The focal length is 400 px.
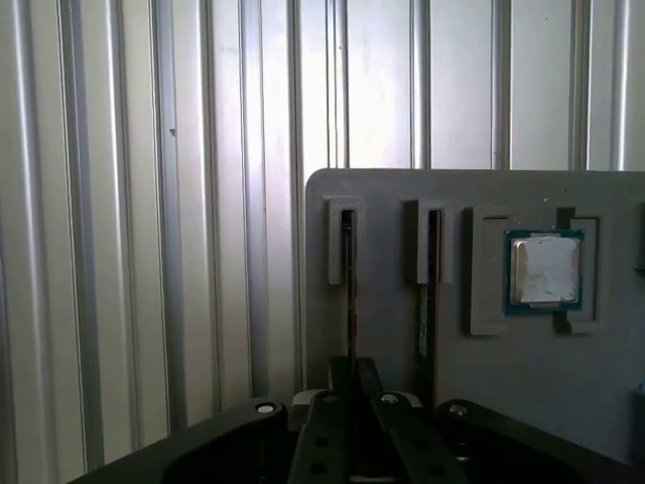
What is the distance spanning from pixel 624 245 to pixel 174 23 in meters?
0.233

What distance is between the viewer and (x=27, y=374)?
0.185m

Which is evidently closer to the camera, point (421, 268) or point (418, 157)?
point (421, 268)

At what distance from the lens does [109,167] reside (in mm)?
181

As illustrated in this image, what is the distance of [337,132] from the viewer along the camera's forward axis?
18.6 centimetres

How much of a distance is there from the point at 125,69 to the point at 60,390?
0.153 meters

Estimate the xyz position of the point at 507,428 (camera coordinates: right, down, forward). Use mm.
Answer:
(43, 43, 93)

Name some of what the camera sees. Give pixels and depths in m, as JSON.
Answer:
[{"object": "grey holder tray", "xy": [388, 196], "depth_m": 0.177}, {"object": "processor", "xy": [545, 267], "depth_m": 0.173}]

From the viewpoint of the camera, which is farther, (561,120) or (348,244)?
(561,120)

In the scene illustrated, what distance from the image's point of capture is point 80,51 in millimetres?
178

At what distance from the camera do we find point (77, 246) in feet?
0.599

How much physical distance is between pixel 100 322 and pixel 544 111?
0.234 metres

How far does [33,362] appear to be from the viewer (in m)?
0.184

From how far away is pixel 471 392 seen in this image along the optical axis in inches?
7.37

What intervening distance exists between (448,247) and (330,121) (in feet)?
0.260

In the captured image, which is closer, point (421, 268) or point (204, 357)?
point (421, 268)

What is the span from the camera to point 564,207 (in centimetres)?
18.1

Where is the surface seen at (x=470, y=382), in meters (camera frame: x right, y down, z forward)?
(0.069, 0.064, 0.187)
